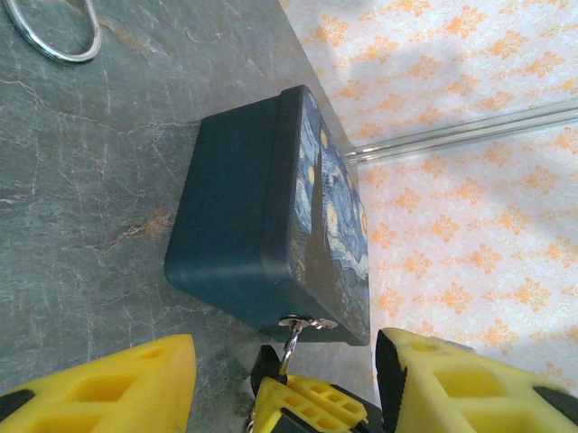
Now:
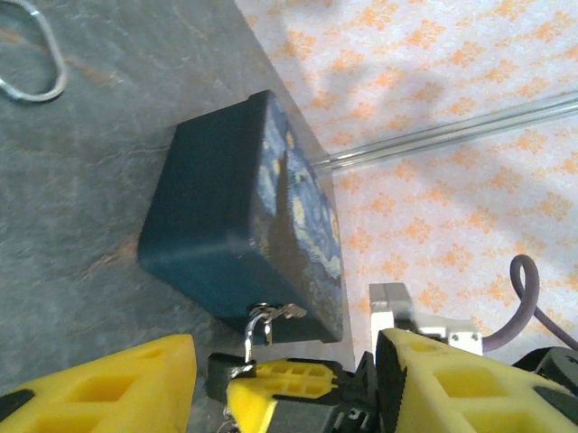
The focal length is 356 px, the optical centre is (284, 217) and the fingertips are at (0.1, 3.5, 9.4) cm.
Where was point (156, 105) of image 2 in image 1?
[189, 79]
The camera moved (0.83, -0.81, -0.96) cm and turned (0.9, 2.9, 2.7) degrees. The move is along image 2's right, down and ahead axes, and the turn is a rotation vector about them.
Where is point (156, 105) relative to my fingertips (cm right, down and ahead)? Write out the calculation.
Match in image 1: (189, 79)
Lens distortion: small
Corrected for the turn = (189, 79) rotated by (-0.9, -2.9, -2.7) degrees = (164, 88)
Disparity in y = 88 - 105 = -17 px
Pixels from centre = 88 - 217 = -129 px
Depth = (focal length * move down - pixels from centre * move ahead) / disparity = (356 * (-0.81) - (-129) * (-0.96)) / (-17) = (-288.36 - 123.84) / (-17) = -412.2 / (-17) = 24.2 cm
Right of the camera = (x - centre x) * depth / focal length = (156 - 284) * 24.2 / 356 = -8.7 cm
Down from the camera = (y - centre y) * depth / focal length = (105 - 217) * 24.2 / 356 = -7.6 cm
From the fingertips = (right, down, depth) - fingertips = (-8.7, -7.6, 24.2) - (0.1, 3.5, 9.4) = (-8.8, -11.1, 14.8) cm
Between the fingers? no
